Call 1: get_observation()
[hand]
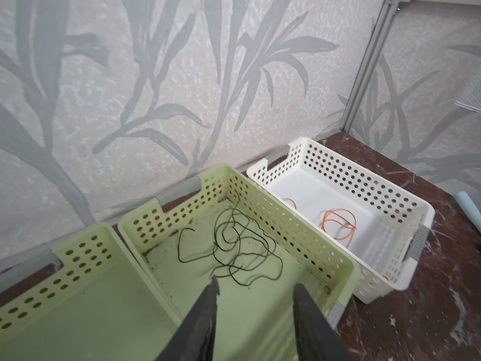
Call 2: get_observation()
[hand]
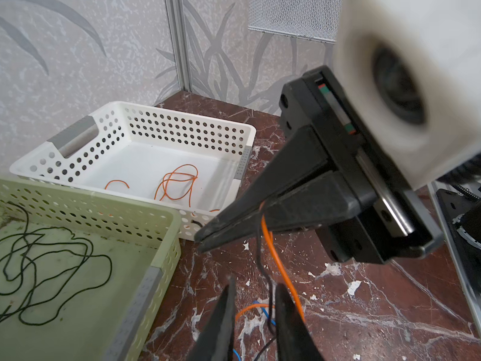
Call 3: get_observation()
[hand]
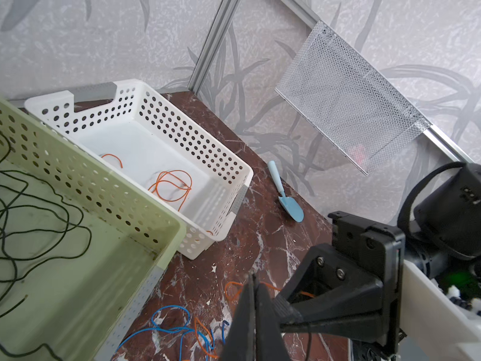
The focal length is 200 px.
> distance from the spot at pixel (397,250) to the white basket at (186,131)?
Around 16.3 inches.
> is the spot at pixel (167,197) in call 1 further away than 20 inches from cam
no
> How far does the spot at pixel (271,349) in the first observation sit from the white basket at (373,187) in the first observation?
Just about 13.8 inches.
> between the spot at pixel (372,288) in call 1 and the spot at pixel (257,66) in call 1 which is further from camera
My answer is the spot at pixel (257,66) in call 1.
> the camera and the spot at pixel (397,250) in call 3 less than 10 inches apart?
yes
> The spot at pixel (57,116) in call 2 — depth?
I'd say 17.1 inches.
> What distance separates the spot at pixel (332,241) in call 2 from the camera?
5.0 inches from the camera.
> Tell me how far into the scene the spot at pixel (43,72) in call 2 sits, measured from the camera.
Estimated at 15.6 inches.
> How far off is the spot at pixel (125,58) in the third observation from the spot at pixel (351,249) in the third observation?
I get 22.9 inches.
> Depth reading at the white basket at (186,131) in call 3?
17.7 inches, roughly.
